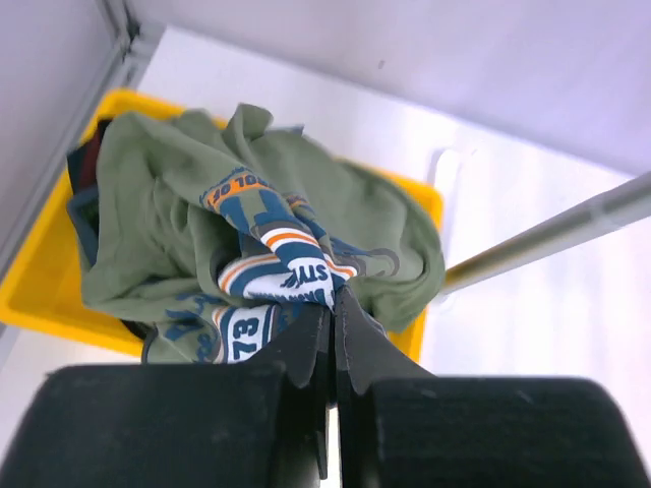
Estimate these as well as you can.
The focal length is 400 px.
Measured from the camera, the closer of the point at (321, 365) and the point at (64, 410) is the point at (64, 410).
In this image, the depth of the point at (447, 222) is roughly 0.491 metres.
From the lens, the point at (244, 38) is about 0.514 metres away.
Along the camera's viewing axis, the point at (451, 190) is 0.498 metres out.
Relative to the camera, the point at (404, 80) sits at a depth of 0.525 metres.
